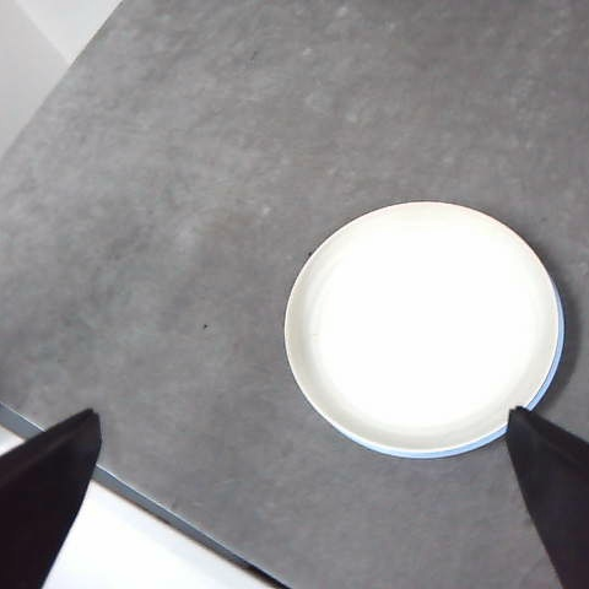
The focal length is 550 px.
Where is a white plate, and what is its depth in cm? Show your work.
Location: (425, 315)
Edge pixels: (323, 416), (522, 240)
Apparent size = √((522 - 323)² + (416 - 240)²) = 266 px
Real size ≈ 20.2 cm
Distance from the camera = focal length × real size / apparent size = 550 × 20.2 / 266 = 41.8 cm
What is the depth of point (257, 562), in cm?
40.7
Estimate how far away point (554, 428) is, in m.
0.109
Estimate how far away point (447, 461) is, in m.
0.390
